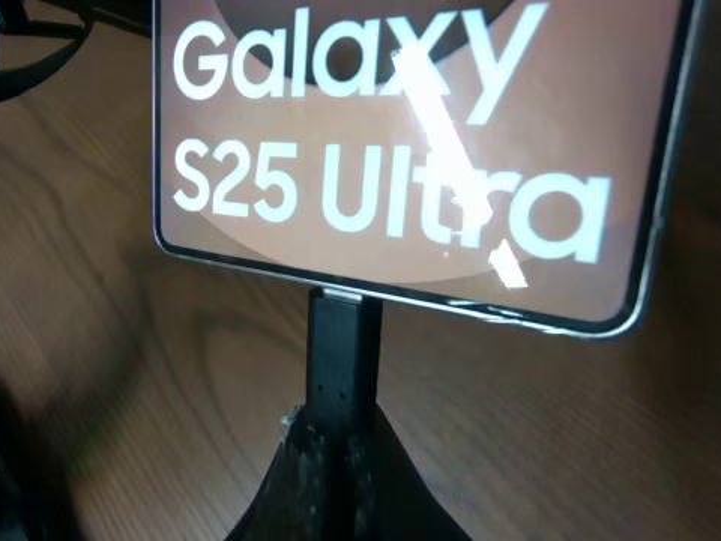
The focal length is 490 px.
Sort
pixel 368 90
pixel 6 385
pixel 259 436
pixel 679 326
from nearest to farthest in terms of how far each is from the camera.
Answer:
1. pixel 368 90
2. pixel 679 326
3. pixel 259 436
4. pixel 6 385

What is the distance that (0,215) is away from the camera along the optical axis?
468 mm

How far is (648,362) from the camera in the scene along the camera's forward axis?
0.842 feet

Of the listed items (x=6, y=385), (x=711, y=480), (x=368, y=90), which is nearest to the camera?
(x=368, y=90)

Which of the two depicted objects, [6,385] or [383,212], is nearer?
[383,212]

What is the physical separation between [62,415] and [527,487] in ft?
1.070

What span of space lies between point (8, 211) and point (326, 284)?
1.744 ft

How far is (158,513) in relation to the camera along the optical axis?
0.991 ft

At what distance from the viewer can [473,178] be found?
2.53 inches

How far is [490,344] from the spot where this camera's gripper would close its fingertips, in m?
0.204

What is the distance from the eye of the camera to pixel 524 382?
270 mm

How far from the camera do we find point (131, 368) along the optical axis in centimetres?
34.9

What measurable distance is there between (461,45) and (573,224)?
0.026 meters

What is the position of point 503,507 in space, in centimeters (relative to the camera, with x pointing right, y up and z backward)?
(7.2, -11.9, -25.1)

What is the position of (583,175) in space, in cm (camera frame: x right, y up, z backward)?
(2.7, 1.1, -6.0)

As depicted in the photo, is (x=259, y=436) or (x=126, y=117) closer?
(x=259, y=436)

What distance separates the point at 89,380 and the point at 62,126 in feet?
0.958

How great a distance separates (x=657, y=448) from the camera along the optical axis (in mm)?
242

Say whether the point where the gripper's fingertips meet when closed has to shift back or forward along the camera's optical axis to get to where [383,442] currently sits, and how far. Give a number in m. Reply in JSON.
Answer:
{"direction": "back", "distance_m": 0.018}

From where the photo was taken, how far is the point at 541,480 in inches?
9.86

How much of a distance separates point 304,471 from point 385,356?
229 mm

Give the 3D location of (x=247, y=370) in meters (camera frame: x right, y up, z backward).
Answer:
(-0.076, -0.067, -0.321)

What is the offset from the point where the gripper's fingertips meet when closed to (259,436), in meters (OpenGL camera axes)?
(-0.057, -0.070, -0.207)

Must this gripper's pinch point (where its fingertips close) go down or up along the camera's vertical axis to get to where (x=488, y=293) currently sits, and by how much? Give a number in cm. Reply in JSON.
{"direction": "up", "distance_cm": 3.1}

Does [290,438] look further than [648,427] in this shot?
No

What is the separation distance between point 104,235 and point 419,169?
0.415 metres

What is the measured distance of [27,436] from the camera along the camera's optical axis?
35.6 centimetres
